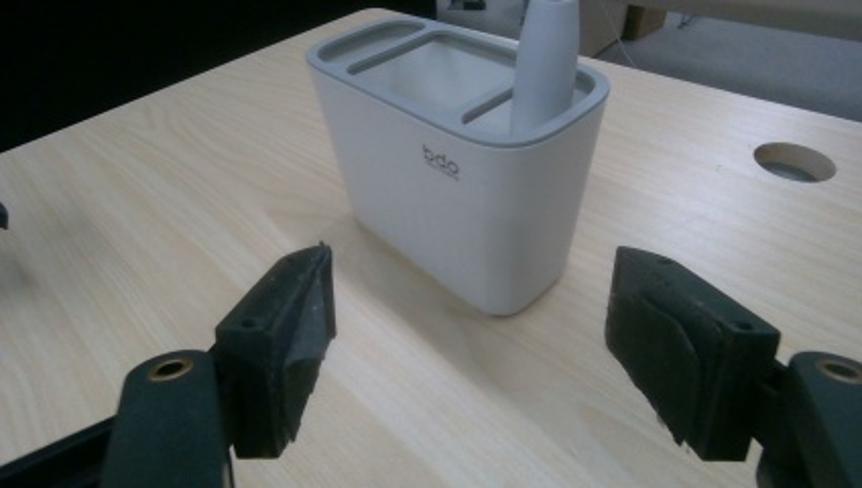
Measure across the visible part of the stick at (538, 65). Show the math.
Actual size: about 2.2 cm
Edge pixels: (517, 63), (576, 70)
Size in pixels = sqrt((576 - 517)^2 + (70 - 63)^2) = 59 px
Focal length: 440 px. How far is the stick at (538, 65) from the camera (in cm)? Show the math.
Distance from the camera = focal length * actual size / size in pixels = 440 * 2.2 / 59 = 16.4 cm
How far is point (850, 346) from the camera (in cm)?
21.5
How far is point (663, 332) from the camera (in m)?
0.078
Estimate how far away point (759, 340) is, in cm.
6.4
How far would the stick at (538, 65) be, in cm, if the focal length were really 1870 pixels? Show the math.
Distance from the camera = focal length * actual size / size in pixels = 1870 * 2.2 / 59 = 69.7 cm
